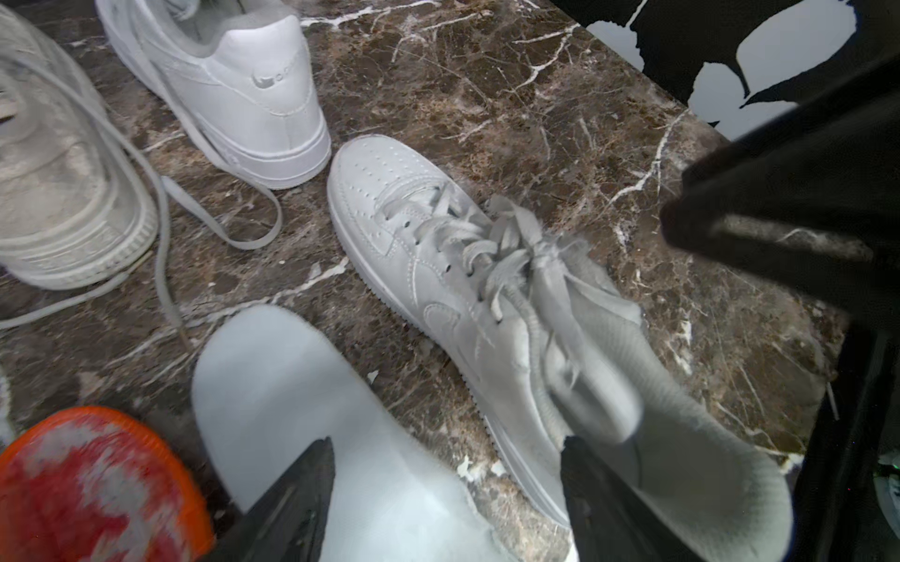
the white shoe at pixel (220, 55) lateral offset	Left 12 cm
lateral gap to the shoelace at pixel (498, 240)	Right 3 cm
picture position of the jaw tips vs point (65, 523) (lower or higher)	Higher
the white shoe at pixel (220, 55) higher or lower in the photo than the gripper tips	Higher
